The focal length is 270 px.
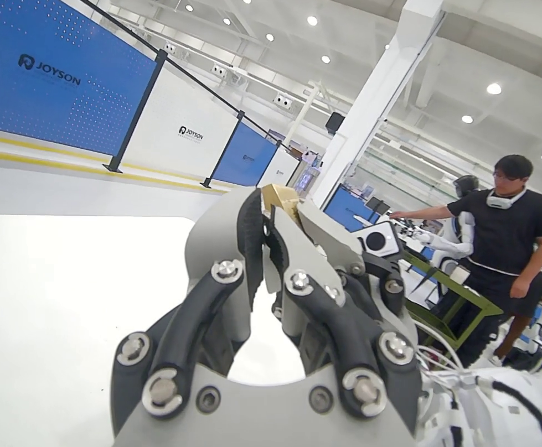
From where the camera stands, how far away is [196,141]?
10.511 ft

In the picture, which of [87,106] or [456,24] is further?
[456,24]

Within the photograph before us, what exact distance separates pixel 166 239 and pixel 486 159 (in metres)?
8.171

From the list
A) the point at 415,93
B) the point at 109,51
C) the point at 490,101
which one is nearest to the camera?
the point at 109,51

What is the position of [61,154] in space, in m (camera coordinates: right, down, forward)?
(-1.712, -0.562, 2.095)

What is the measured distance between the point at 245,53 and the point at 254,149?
4974 mm

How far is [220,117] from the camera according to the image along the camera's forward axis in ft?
10.748

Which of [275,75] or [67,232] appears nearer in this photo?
[67,232]

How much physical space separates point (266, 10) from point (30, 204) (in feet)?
26.156

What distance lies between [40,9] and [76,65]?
0.390m

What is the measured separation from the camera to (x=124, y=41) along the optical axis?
6.320ft

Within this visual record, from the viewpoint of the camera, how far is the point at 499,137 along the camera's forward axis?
613.8cm

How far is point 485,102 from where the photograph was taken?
19.363 feet

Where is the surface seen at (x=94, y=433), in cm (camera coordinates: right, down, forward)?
(-15.9, 19.0, 23.1)

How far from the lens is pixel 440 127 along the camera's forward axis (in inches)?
259.46

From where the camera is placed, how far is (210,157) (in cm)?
356.7

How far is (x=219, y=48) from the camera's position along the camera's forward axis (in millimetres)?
7461

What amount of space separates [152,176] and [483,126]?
25.027 feet

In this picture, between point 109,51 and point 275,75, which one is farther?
point 275,75

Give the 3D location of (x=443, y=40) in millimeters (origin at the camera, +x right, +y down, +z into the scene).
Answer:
(3839, -4056, 5445)

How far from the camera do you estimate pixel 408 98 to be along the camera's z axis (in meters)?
6.774

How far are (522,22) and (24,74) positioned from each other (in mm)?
7338

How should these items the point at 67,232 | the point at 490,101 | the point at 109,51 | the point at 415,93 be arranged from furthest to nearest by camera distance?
the point at 415,93, the point at 490,101, the point at 109,51, the point at 67,232
